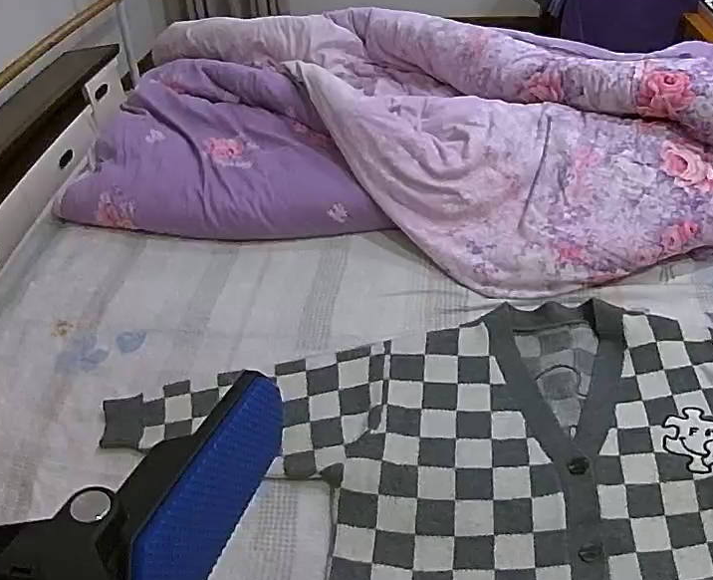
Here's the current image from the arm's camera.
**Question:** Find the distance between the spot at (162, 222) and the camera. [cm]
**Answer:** 119.0 cm

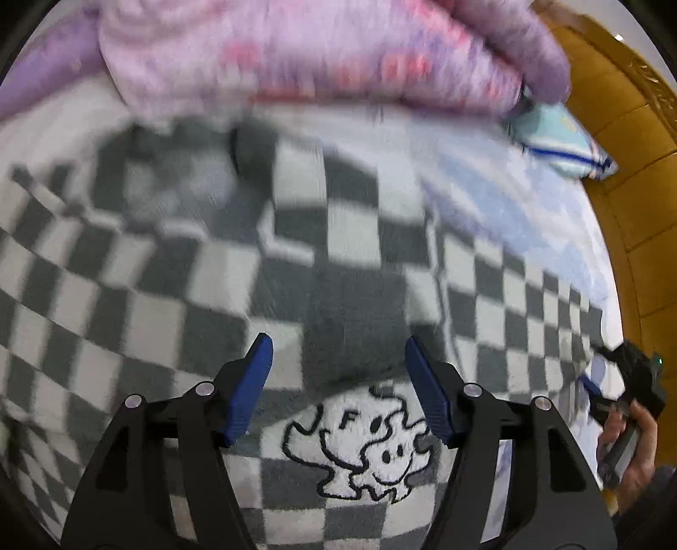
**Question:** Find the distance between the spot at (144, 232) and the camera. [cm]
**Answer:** 15.5 cm

